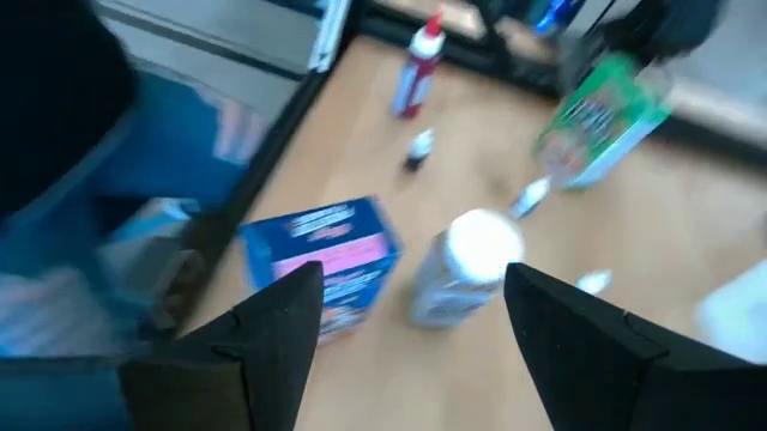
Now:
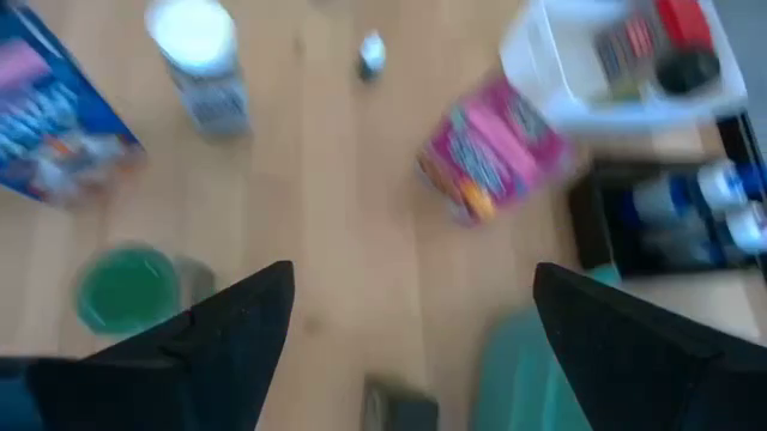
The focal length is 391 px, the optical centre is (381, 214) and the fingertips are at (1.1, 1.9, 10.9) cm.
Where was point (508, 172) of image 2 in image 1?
out of view
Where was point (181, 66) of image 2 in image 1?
[461, 273]
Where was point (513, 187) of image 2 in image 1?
out of view
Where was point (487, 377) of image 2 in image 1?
out of view
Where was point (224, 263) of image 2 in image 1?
out of view
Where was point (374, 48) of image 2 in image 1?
[594, 283]
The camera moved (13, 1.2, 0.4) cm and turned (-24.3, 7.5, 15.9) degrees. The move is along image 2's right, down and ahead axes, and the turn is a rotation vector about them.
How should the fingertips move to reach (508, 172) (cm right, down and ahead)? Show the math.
In image 1: out of view, so can't triangulate
Estimated depth ≈ 24.0 cm
Right of the camera = (x − centre x) × depth / focal length = (508 − 381) × 24.0 / 391 = 7.8 cm
Down from the camera = (y − centre y) × depth / focal length = (172 − 214) × 24.0 / 391 = -2.6 cm
Offset = (right, down, depth) − fingertips = (7.8, -2.6, 24.0) − (1.1, 1.9, 10.9) = (6.7, -4.5, 13.1) cm
Between the fingers? no
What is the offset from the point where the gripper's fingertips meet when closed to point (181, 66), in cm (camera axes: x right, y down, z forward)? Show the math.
In image 1: (461, 273)
Lens distortion: small
With the camera's turn undone = (461, 273) rotated by (24.3, -7.5, -15.9) degrees = (400, 88)
Disparity in x = 400 − 181 = 219 px
Pixels from centre = 400 − 381 = 19 px
Depth = (focal length × move right − pixels from centre × move ahead) / disparity = (391 × 13 − 19 × 0.4) / 219 = (5083 − 7.6) / 219 = 5075.4 / 219 = 23.2 cm
Right of the camera ≈ -12.0 cm
Down from the camera ≈ -8.9 cm
Offset = (right, down, depth) − fingertips = (-12.0, -8.9, 23.2) − (1.1, 1.9, 10.9) = (-13.1, -10.8, 12.3) cm
Between the fingers? no
